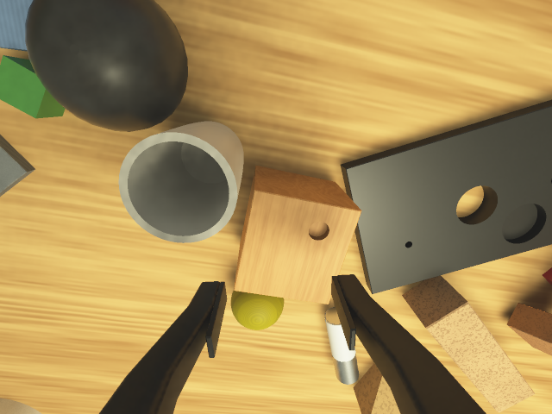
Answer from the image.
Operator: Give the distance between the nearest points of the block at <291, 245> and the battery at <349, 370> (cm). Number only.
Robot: 5
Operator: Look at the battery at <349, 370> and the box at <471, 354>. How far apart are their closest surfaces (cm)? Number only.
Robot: 5
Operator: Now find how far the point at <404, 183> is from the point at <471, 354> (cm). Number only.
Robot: 15
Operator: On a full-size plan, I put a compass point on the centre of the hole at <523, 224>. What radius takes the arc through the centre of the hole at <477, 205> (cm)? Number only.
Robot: 4
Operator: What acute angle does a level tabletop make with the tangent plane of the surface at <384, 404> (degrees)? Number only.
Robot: 30
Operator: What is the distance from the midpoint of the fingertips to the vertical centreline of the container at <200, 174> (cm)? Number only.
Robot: 6
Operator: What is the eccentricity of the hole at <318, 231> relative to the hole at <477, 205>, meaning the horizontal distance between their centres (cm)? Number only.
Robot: 12
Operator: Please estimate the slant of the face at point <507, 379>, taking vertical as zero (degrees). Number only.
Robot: 90
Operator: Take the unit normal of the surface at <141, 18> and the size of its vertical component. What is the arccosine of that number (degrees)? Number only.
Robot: 50
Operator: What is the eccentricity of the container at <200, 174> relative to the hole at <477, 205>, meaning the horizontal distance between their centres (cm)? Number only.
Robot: 19
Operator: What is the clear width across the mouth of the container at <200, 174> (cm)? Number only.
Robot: 4
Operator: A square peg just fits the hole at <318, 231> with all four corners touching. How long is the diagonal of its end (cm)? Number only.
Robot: 1
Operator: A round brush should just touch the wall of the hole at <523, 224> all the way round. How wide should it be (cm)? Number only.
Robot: 3
